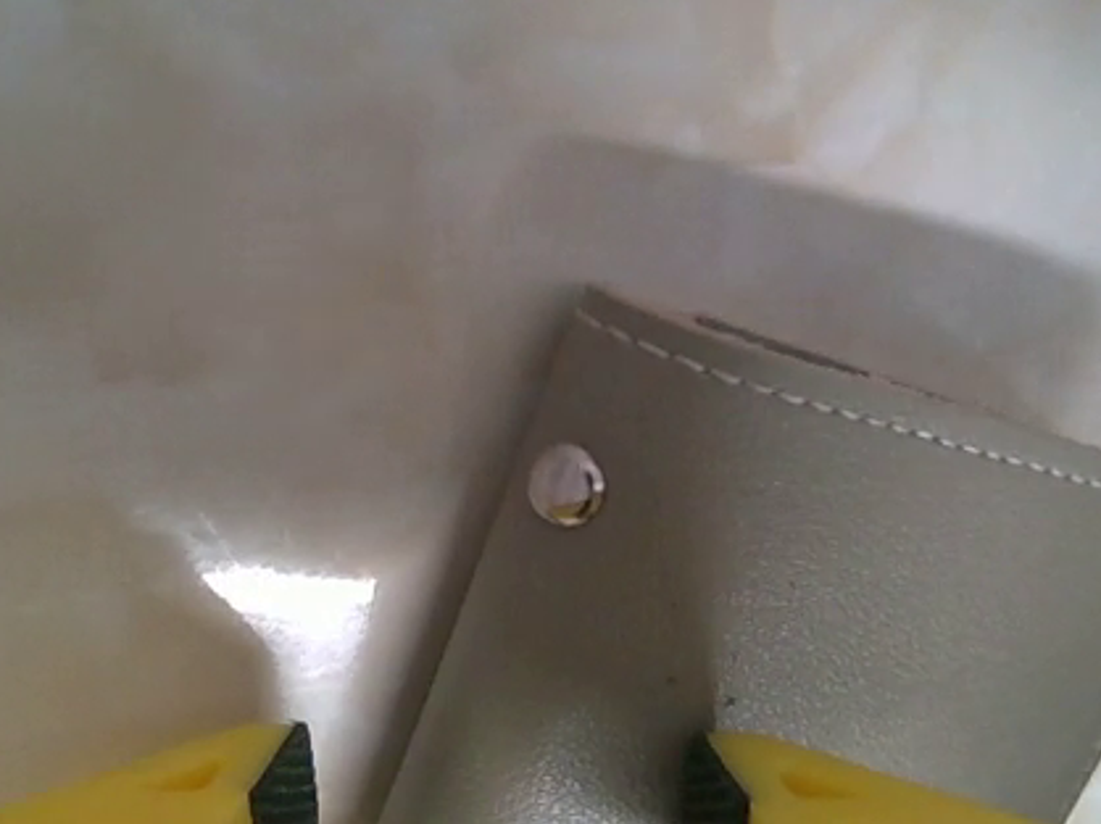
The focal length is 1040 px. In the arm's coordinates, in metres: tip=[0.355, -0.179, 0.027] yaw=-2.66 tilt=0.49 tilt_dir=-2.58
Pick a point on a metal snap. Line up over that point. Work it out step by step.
Metal snap: pixel (564, 483)
Spot straight below the gripper: (502, 779)
Offset right in the image ≈ 0.007 m
Offset up in the image ≈ 0.028 m
Image right, in the arm's axes = (cos(yaw), sin(yaw)) = (cos(-2.66), sin(-2.66)) = (-0.886, -0.463)
Image up, in the arm's axes = (-sin(yaw), cos(yaw)) = (0.463, -0.886)
Move = offset right * image right + offset up * image up = 0.007 * (-0.886, -0.463) + 0.028 * (0.463, -0.886) = (0.007, -0.028) m
Goal = tip + move = (0.355, -0.179) + (0.007, -0.028) = (0.362, -0.207) m
Length of the move = sqrt(0.007^2 + (-0.028)^2) = 0.029 m
Already lined up (within 0.02 m)? 0.029 >= 0.02, so no
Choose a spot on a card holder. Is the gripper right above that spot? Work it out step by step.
Card holder: pixel (857, 604)
Spot straight below the gripper: (502, 779)
Offset right in the image ≈ 0.029 m
Offset up in the image ≈ 0.016 m
Image right, in the arm's axes = (cos(yaw), sin(yaw)) = (cos(-2.66), sin(-2.66)) = (-0.886, -0.463)
Image up, in the arm's axes = (-sin(yaw), cos(yaw)) = (0.463, -0.886)
Move = offset right * image right + offset up * image up = 0.029 * (-0.886, -0.463) + 0.016 * (0.463, -0.886) = (-0.018, -0.028) m
Goal = tip + move = (0.355, -0.179) + (-0.018, -0.028) = (0.337, -0.207) m
Length of the move = sqrt((-0.018)^2 + (-0.028)^2) = 0.033 m
Lined up (within 0.02 m)? 0.033 >= 0.02, so no
